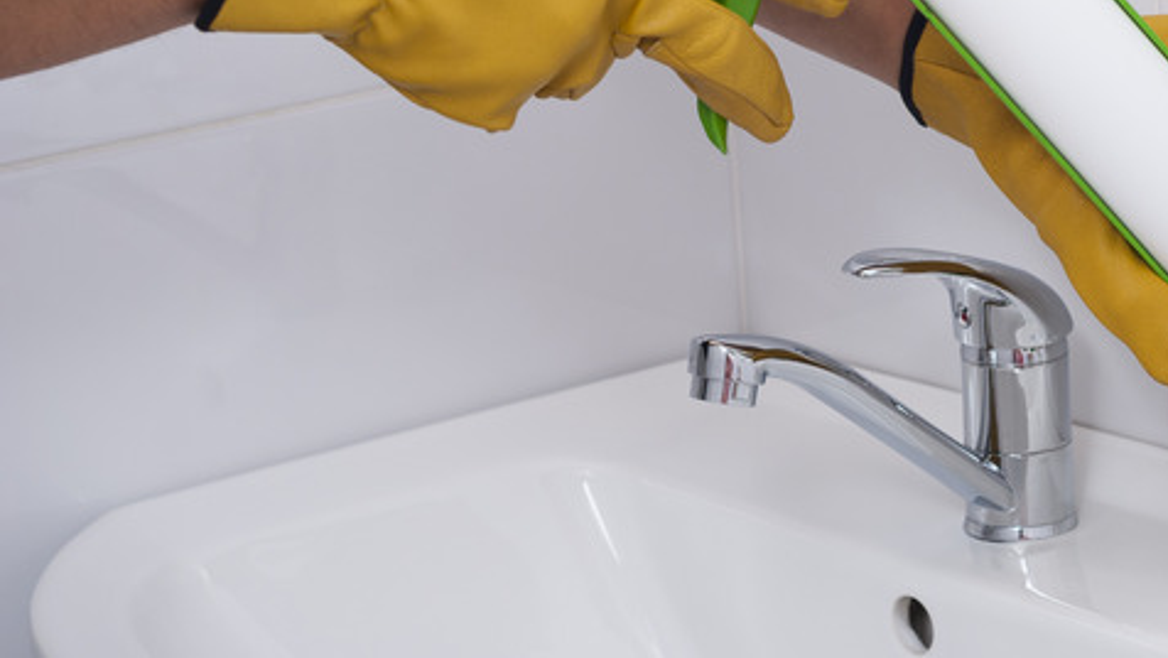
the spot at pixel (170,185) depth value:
1.21 metres
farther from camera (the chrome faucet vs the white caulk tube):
the chrome faucet
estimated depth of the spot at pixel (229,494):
1.22 metres
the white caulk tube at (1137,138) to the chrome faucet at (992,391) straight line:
0.18 metres
